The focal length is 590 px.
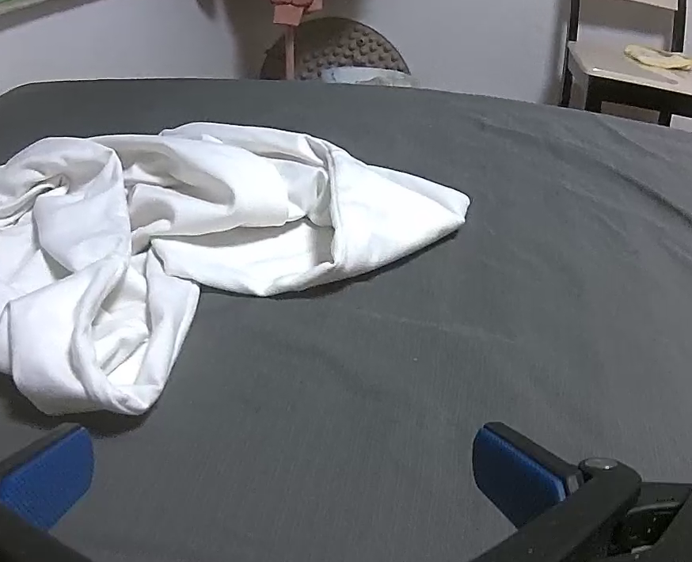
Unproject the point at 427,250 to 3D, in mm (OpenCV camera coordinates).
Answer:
(60, -22, 432)

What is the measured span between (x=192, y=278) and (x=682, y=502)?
13.41 inches

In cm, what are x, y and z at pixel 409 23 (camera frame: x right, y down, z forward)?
(21.6, -81.7, 176.1)

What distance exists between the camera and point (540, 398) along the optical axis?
1.018ft

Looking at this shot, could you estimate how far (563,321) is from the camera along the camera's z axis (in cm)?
36.7

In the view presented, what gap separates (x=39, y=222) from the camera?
410mm

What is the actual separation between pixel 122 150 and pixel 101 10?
0.84 m

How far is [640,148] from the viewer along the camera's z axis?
2.040 ft

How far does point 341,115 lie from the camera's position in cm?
67.8

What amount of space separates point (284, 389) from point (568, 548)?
0.828ft

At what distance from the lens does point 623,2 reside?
1530 millimetres

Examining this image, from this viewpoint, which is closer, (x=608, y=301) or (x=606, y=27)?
(x=608, y=301)

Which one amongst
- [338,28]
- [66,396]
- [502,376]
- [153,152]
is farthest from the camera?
[338,28]

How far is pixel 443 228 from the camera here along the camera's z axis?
435mm

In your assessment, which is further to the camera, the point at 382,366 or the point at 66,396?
the point at 382,366

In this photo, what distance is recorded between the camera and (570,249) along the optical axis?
442 millimetres

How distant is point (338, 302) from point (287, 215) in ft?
0.29

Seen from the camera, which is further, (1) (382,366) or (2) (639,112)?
(2) (639,112)

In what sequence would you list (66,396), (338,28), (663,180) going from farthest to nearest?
(338,28)
(663,180)
(66,396)

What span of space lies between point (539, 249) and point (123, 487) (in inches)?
13.22

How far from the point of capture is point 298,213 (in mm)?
435

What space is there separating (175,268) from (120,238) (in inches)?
1.65

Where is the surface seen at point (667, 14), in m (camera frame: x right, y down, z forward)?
(1.012, -0.816, 1.509)
